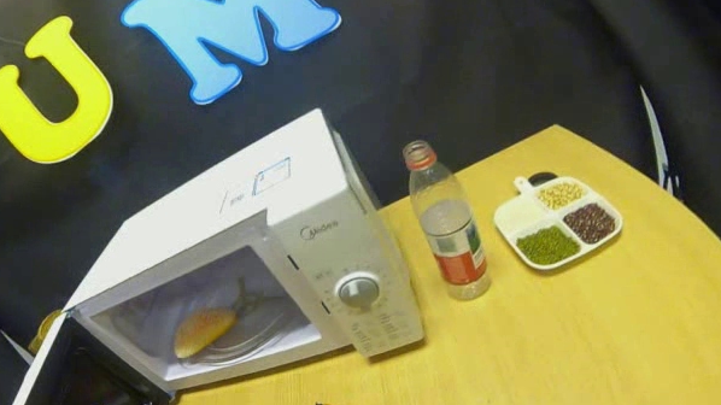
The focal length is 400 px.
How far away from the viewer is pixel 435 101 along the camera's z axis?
717mm

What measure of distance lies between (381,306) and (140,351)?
35.7cm

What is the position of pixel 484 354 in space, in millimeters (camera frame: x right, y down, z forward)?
(149, 173, 382)

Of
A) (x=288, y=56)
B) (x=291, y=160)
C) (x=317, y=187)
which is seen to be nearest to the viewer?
(x=317, y=187)

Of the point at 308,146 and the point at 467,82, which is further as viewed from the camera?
the point at 467,82

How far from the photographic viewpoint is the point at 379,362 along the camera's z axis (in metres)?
0.428

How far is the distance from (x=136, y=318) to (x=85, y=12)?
0.682 metres

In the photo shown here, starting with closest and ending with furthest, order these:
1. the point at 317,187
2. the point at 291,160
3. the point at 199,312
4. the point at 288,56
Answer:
the point at 317,187 < the point at 291,160 < the point at 199,312 < the point at 288,56

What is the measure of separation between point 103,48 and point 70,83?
0.108 metres

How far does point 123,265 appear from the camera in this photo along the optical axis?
1.328 feet

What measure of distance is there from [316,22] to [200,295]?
1.903ft

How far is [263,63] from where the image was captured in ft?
2.133

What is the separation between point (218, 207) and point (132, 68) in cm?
45.6

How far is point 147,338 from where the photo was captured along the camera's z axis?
45.4cm

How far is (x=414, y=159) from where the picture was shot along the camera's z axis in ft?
1.245

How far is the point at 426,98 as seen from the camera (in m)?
0.714

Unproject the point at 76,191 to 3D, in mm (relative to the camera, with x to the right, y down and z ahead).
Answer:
(-581, -46, 650)

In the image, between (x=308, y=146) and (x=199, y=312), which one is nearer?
(x=308, y=146)

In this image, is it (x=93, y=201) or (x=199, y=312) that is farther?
(x=93, y=201)

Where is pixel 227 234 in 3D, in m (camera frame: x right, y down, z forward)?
(-0.123, 0.033, 0.342)

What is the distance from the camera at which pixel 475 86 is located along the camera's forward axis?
72.0cm

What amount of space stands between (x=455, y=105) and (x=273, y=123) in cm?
35.4

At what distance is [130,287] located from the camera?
0.373 meters
